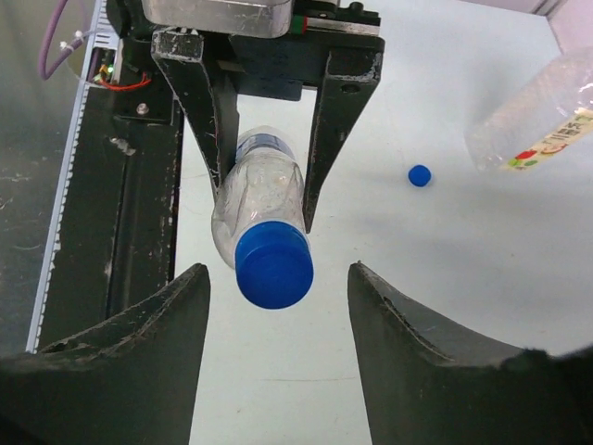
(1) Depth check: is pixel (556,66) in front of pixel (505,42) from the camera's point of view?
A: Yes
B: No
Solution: A
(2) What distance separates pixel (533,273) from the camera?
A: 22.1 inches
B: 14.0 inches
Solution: A
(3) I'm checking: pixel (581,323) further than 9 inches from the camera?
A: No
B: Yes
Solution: B
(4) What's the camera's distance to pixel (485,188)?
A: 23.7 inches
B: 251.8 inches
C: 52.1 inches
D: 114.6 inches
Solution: A
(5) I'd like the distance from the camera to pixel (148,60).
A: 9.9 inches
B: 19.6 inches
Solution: B
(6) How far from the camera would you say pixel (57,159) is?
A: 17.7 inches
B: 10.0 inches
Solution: A
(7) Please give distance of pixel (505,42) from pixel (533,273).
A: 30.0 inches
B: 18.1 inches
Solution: B
